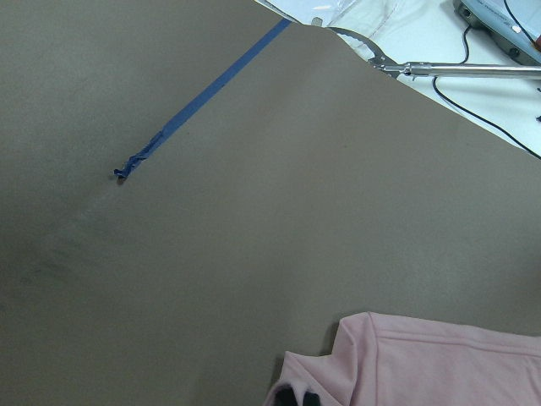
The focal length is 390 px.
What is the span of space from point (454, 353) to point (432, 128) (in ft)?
0.670

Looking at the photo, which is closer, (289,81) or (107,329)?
(107,329)

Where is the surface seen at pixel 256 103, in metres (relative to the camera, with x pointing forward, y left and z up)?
(0.336, 0.012, 0.087)

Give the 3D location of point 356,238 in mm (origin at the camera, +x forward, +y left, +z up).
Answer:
(290, -63, -24)

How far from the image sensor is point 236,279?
254 mm

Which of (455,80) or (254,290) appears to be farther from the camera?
(455,80)

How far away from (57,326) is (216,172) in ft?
0.463

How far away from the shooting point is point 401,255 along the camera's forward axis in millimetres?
290

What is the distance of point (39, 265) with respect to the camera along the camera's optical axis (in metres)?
0.232

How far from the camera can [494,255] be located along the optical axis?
309 millimetres

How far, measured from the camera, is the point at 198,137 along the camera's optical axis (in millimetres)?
305

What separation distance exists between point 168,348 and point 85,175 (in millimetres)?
130

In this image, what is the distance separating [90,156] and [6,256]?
0.084 m

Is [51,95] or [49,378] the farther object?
[51,95]

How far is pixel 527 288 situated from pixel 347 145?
0.178m

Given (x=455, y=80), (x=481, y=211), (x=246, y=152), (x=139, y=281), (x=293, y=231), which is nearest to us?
(x=139, y=281)

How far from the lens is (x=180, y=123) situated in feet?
1.009

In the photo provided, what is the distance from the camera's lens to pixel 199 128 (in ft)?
1.016

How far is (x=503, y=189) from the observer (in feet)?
1.145

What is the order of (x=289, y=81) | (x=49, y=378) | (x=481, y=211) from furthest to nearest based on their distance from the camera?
(x=289, y=81)
(x=481, y=211)
(x=49, y=378)

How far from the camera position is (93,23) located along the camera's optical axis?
0.344 meters

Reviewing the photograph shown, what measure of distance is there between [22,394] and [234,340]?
0.366 ft

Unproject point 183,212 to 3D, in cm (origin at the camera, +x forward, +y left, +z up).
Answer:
(27.0, 6.0, -0.5)
